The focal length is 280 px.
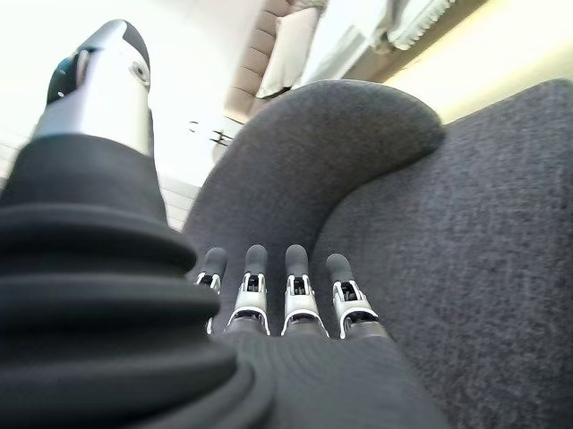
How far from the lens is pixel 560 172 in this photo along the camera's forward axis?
1.128ft

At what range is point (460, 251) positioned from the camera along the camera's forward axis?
15.65 inches

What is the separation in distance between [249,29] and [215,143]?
1.030m

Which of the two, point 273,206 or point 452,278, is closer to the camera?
point 452,278

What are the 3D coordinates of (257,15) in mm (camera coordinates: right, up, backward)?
(-54, 1486, -2287)

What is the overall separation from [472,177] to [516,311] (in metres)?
0.203

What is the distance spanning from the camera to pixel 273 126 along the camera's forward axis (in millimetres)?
697

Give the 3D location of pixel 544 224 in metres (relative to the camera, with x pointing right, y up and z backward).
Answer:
(0.329, -0.030, -0.332)

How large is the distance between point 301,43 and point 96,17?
1318 mm

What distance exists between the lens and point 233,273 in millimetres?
762

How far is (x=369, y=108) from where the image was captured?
54.9cm

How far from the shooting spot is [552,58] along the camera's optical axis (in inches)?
31.36

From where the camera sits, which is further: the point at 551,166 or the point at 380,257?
the point at 380,257

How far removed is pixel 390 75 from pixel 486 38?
1.181 ft

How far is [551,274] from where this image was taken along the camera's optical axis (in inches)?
12.16

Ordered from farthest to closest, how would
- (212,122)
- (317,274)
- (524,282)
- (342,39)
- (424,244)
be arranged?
(212,122), (342,39), (317,274), (424,244), (524,282)

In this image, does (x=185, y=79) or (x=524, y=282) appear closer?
(x=524, y=282)

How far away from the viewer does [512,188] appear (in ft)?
1.239

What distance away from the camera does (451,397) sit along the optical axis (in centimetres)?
33.2

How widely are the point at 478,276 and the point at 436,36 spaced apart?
1060 mm

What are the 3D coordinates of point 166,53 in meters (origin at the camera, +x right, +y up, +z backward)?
(-0.677, 1.013, -1.961)

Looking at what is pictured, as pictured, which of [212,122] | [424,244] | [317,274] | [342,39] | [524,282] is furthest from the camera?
[212,122]

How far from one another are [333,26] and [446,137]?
1.370m
